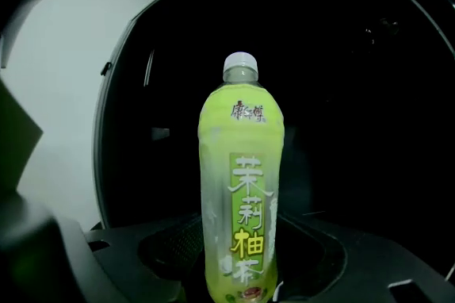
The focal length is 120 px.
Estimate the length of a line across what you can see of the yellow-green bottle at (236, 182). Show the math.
Actual size ≈ 4.7 cm
Edge pixels: (201, 182), (278, 182)
Apparent size = 278 - 201 = 77 px
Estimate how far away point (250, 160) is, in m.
0.064
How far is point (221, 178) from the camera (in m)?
0.064
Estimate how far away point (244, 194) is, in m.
0.061
